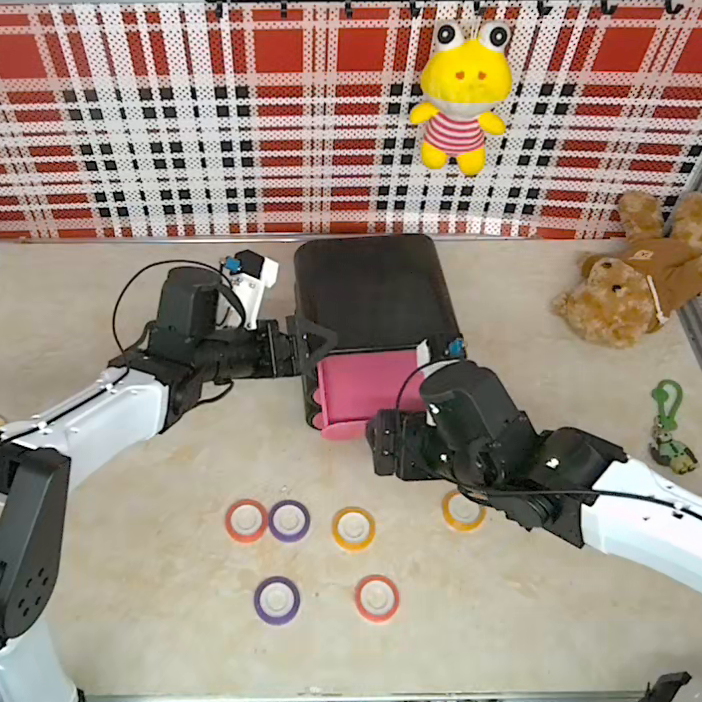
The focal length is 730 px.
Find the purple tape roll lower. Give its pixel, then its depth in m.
(277, 598), 0.866 m
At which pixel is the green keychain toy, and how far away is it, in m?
(669, 391), 1.047 m
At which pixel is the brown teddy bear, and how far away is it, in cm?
(615, 300), 104.2 cm
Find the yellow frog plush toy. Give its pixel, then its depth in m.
(465, 84), 0.937 m
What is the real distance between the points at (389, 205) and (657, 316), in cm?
45.8
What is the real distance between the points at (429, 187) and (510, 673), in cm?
74.1
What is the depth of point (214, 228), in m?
1.289
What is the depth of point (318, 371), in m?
0.876
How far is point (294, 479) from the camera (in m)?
0.965
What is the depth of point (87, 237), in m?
1.295
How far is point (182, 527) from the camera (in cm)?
92.1
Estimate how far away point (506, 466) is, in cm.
60.8
